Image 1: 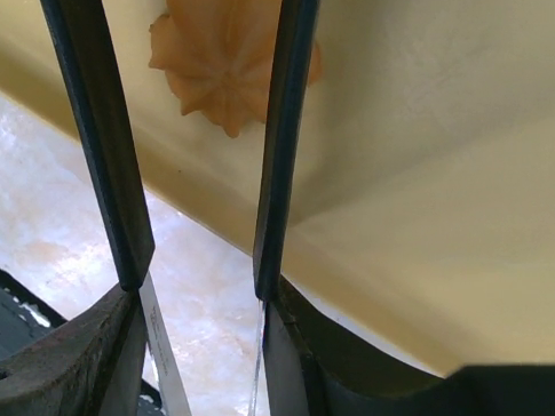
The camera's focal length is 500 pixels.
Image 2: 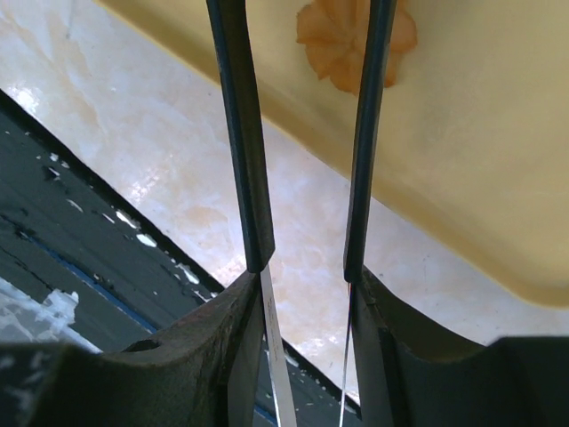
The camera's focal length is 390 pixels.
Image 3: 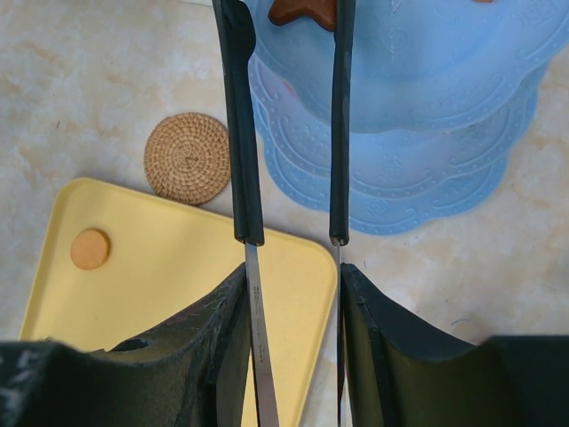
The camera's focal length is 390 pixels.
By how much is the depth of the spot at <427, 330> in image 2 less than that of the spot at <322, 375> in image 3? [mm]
298 mm

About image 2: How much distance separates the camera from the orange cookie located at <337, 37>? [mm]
about 131 mm

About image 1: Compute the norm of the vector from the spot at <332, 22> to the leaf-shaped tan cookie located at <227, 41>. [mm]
about 27 mm

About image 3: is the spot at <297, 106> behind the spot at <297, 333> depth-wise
nope

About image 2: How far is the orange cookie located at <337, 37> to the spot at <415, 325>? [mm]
about 99 mm

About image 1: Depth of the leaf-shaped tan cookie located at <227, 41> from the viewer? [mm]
about 115 mm

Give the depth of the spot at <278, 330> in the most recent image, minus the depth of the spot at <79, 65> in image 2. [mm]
192 mm

